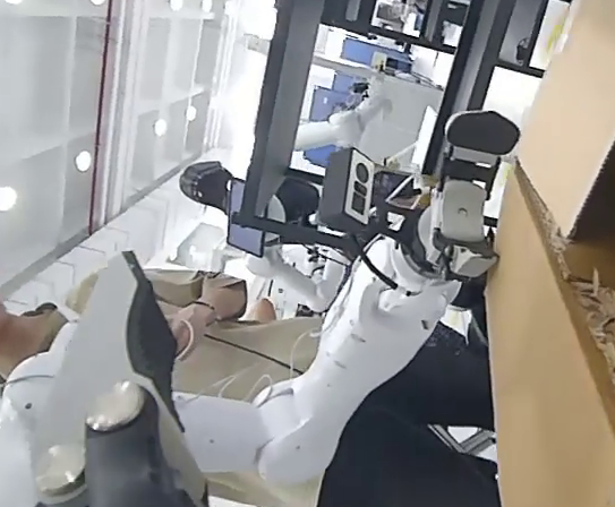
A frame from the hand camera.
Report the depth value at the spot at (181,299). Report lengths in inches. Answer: 46.5 in.
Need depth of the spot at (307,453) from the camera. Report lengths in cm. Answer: 76.2 cm.
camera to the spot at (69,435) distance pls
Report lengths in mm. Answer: 95 mm.
